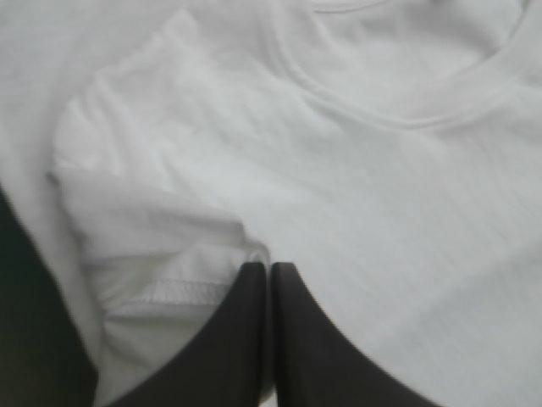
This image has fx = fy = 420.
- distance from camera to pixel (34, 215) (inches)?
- 6.5 inches
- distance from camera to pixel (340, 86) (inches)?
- 8.0 inches
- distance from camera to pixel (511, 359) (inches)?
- 8.2 inches
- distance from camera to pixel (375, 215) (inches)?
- 7.9 inches
